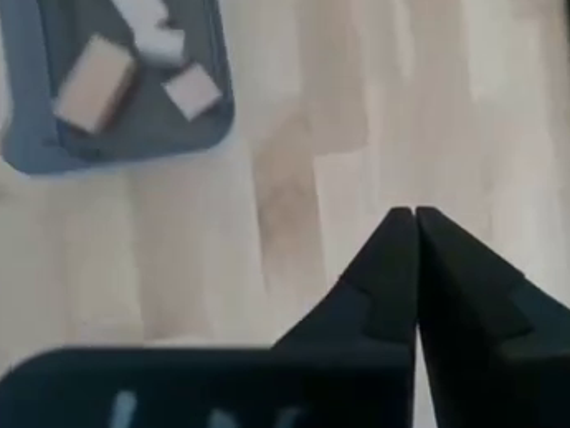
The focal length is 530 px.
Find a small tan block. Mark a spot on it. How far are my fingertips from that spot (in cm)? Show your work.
Where the fingertips would meet: at (404, 232), depth ≈ 10.9 cm
Small tan block: at (96, 83), depth ≈ 36.0 cm
Forward = object depth - fingertip depth = 36.0 - 10.9 = 25.1 cm
Right of the fingertips ≈ -18.5 cm
Down from the fingertips ≈ -5.8 cm
Distance = √(forward² + right² + down²) = √(25.1² + (-18.5)² + (-5.8)²) = 31.7 cm
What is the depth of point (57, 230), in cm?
38.1
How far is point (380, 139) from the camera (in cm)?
43.2
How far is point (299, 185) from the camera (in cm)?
41.7
